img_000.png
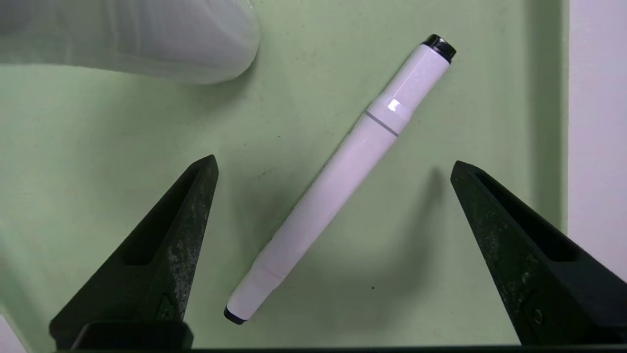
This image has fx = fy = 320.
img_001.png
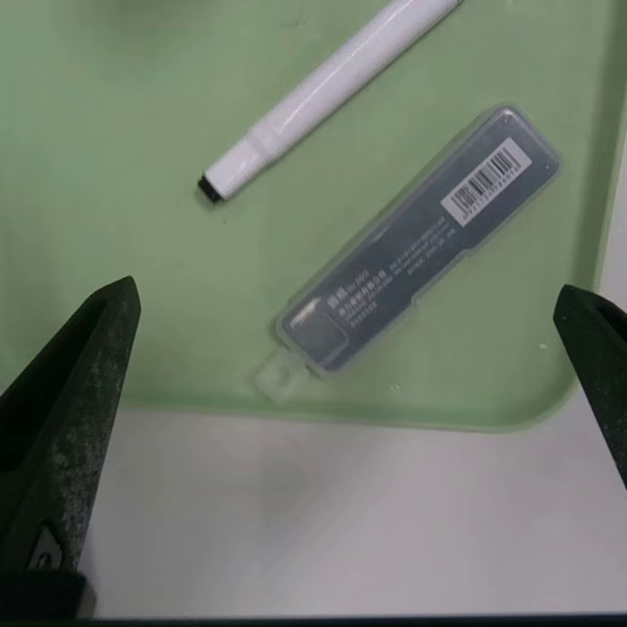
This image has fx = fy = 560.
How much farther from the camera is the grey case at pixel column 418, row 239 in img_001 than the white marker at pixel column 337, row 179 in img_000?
9 cm
